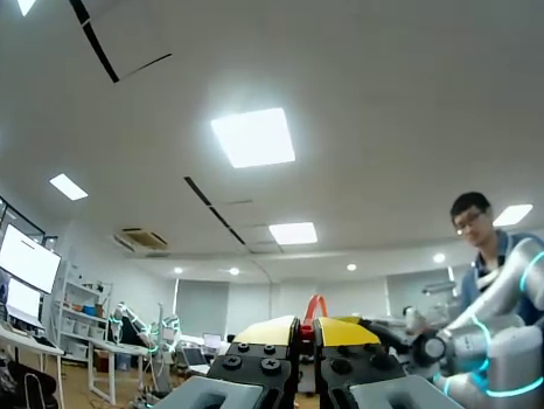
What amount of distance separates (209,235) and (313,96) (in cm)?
274.5

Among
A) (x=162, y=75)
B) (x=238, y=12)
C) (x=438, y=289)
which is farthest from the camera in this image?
(x=438, y=289)

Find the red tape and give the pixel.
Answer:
[311, 310]

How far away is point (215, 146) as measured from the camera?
2.12 m

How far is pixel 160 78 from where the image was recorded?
150.7cm

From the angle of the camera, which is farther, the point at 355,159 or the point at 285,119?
the point at 355,159

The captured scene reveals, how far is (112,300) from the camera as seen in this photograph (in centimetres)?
414.7

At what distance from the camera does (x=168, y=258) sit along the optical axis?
4.54 meters

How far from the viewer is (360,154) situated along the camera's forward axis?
6.800ft

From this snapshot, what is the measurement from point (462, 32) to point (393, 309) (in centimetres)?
519.1

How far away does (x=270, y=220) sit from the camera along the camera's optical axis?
321.0cm

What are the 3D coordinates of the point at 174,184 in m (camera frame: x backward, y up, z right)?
(-2.615, 0.230, -1.096)

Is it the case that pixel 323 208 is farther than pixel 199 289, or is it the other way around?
pixel 199 289

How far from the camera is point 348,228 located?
3315 millimetres

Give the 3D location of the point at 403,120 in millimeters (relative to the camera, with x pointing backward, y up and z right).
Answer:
(-1668, 674, 1008)

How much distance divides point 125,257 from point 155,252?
1.06 meters

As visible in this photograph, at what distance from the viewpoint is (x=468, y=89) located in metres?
1.25

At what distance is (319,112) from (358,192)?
1.17 metres
